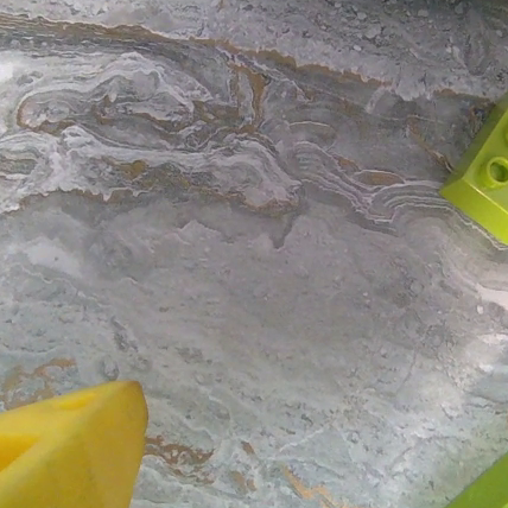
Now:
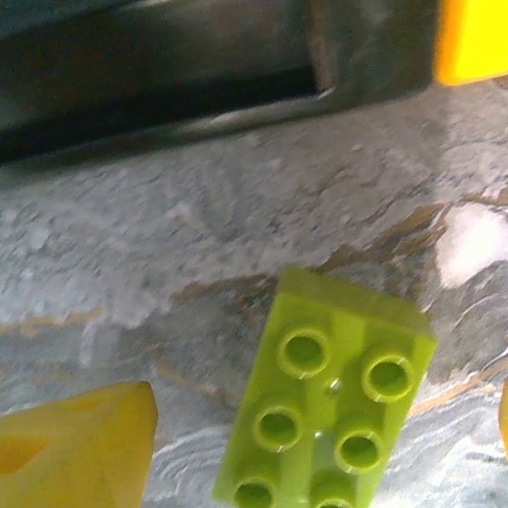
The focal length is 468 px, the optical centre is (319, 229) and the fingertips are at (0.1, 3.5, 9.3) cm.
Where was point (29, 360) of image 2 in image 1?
[334, 95]
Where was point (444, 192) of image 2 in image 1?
out of view
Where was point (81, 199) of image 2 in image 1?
[404, 24]
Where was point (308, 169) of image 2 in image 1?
out of view
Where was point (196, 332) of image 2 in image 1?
[440, 117]
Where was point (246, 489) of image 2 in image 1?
[495, 165]
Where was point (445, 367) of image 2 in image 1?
out of view
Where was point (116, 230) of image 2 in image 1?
[416, 46]
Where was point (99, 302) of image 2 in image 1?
[391, 78]
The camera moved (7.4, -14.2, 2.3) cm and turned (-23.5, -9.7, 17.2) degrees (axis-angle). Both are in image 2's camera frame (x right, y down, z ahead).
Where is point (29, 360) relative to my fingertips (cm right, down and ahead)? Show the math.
Match in image 1: (334, 95)
Lens distortion: small
With the camera's turn undone = (334, 95) rotated by (23.5, 9.7, -17.2) degrees = (343, -169)
Disparity in y = -169 - 360 = -529 px
Pixels from centre = -169 - 229 = -398 px
Depth = (focal length × move down - pixels from centre × move ahead) / disparity = (468 × (-14.2) - (-398) × 2.3) / (-529) = (-6645.6 - (-915.4)) / (-529) = -5730.2 / (-529) = 10.8 cm
Right of the camera ≈ -6.8 cm
Down from the camera ≈ 3.1 cm
From the fingertips = (right, down, depth) - fingertips = (-6.8, 3.1, 10.8) - (0.1, 3.5, 9.3) = (-6.9, -0.4, 1.5) cm
Between the fingers? no
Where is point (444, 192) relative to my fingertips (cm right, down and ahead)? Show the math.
Match in image 1: out of view, so can't triangulate
Estimated depth ≈ 10.0 cm
Right of the camera = (x - centre x) × depth / focal length = (444 - 319) × 10.0 / 468 = 2.7 cm
Down from the camera = (y - centre y) × depth / focal length = (192 - 229) × 10.0 / 468 = -0.8 cm
From the fingertips = (right, down, depth) - fingertips = (2.7, -0.8, 10.0) - (0.1, 3.5, 9.3) = (2.6, -4.3, 0.7) cm
Between the fingers? no
